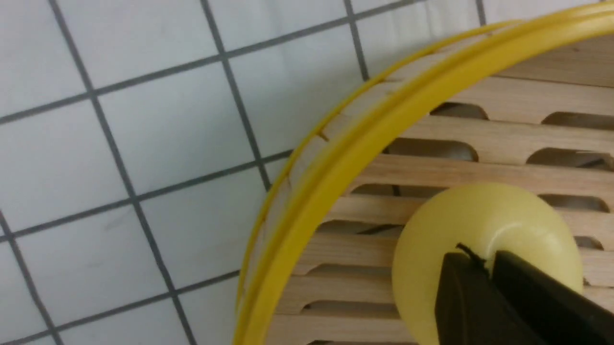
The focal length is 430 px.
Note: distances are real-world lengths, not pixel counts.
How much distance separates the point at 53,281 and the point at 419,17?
17.7 cm

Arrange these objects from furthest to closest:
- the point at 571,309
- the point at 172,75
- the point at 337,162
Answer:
1. the point at 172,75
2. the point at 337,162
3. the point at 571,309

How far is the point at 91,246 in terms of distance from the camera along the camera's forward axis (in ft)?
0.56

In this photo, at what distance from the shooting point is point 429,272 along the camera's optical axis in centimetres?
12.0

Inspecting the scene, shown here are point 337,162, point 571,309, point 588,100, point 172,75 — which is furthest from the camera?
point 172,75

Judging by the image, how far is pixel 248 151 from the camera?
6.71 inches

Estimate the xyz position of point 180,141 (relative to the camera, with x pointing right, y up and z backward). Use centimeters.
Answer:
(-4.9, 1.4, -16.7)

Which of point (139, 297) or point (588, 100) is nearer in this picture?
point (588, 100)

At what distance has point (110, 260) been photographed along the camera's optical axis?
0.561 feet

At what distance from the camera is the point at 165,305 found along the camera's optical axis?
17.7cm

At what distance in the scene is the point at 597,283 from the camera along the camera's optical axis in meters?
0.15

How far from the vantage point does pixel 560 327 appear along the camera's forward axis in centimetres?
8.4

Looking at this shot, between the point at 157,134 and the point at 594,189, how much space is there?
0.518ft

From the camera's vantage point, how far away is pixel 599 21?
0.322 ft

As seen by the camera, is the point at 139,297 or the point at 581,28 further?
the point at 139,297

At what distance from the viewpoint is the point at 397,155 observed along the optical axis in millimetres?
140

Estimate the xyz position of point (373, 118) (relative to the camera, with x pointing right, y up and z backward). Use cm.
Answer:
(1.5, 1.4, -10.3)

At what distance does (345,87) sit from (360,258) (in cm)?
6.8

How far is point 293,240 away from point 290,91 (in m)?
0.08

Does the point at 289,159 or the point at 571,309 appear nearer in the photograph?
the point at 571,309

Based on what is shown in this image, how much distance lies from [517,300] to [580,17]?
0.214 ft

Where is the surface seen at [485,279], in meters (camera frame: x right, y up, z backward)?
(0.040, -0.023, -0.098)

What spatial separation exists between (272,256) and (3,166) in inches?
4.66
